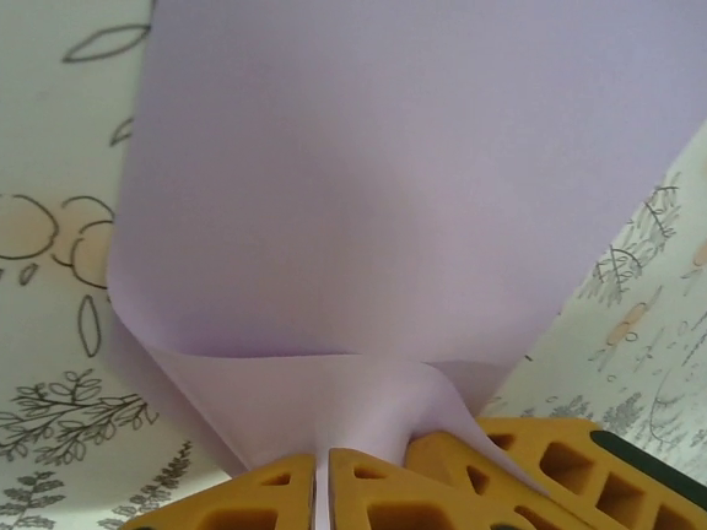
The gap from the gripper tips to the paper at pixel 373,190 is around 55 millimetres.
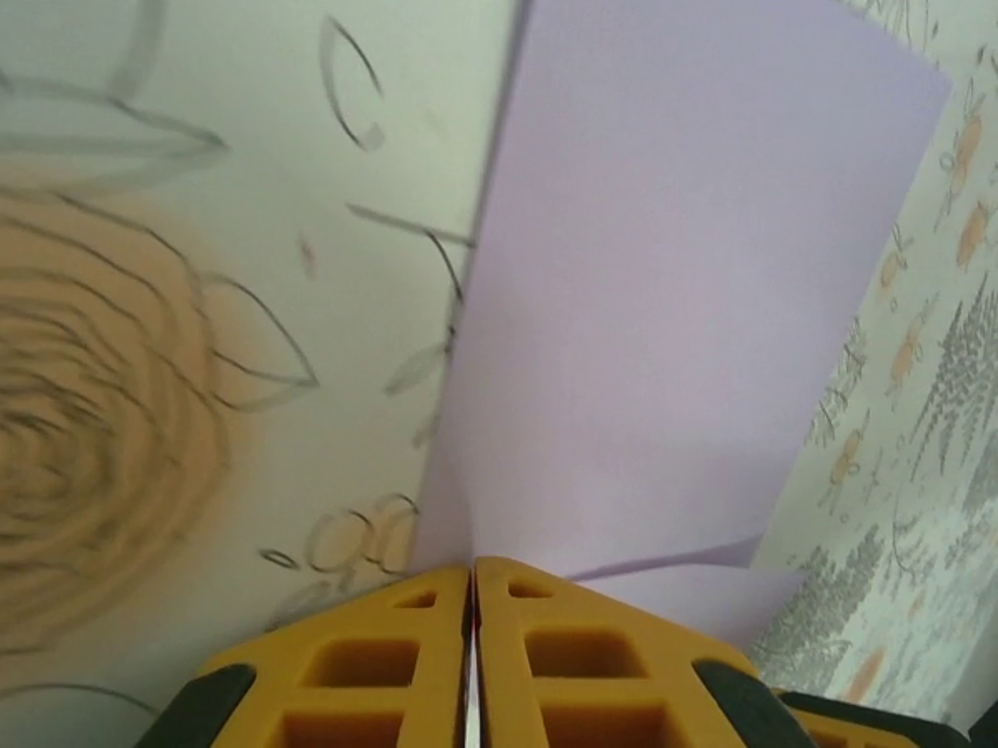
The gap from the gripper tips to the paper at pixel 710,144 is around 75 millimetres.
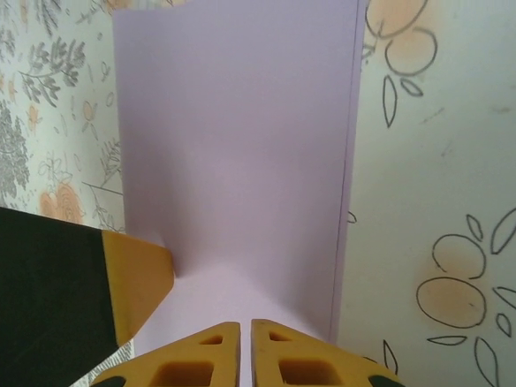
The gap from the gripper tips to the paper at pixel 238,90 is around 70 millimetres.
